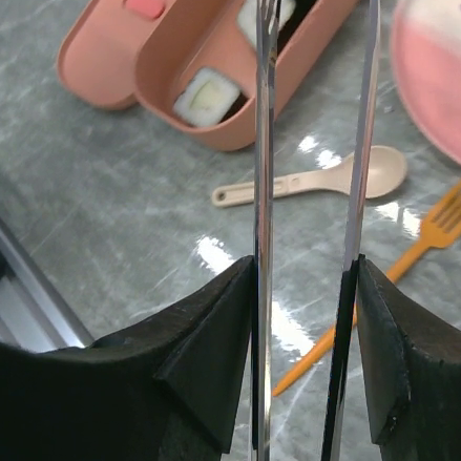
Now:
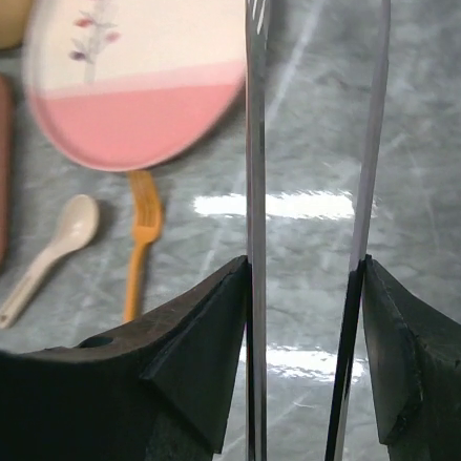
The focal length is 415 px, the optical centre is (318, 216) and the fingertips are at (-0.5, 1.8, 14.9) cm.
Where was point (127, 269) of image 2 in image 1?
[392, 254]
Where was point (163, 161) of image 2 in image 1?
out of view
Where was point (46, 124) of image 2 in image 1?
[396, 51]
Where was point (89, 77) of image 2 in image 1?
out of view
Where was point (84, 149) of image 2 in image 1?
[421, 104]
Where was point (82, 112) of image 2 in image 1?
[439, 68]
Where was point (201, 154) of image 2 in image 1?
out of view
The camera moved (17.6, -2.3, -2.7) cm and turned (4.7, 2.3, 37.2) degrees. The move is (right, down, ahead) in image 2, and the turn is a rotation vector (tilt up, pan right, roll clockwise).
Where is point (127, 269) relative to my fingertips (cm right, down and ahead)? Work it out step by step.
Same point in image 1: (392, 254)
Lens distortion: small
With the camera's turn undone = (392, 254) rotated by (-4.7, -2.3, -37.2) degrees = (395, 238)
Shift in x = 395 - 127 = 268 px
Pixels from centre = 395 - 318 = 77 px
Depth = (focal length × move right - pixels from centre × move ahead) / shift = (415 × 17.6 - 77 × (-2.7)) / 268 = (7304 - (-207.9)) / 268 = 7511.9 / 268 = 28.0 cm
Right of the camera = (x - centre x) × depth / focal length = (127 - 318) × 28.0 / 415 = -12.9 cm
Down from the camera = (y - centre y) × depth / focal length = (269 - 216) × 28.0 / 415 = 3.6 cm
Offset = (right, down, depth) - fingertips = (-12.9, 3.6, 28.0) - (-0.5, 1.8, 14.9) = (-12.4, 1.8, 13.1) cm
Between the fingers? no
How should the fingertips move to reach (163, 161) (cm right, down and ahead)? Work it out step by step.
Same point in image 1: out of view, so can't triangulate
Estimated depth ≈ 26.9 cm
Right of the camera ≈ -10.2 cm
Down from the camera ≈ -3.6 cm
Offset = (right, down, depth) - fingertips = (-10.2, -3.6, 26.9) - (-0.5, 1.8, 14.9) = (-9.7, -5.4, 12.0) cm
Between the fingers? no
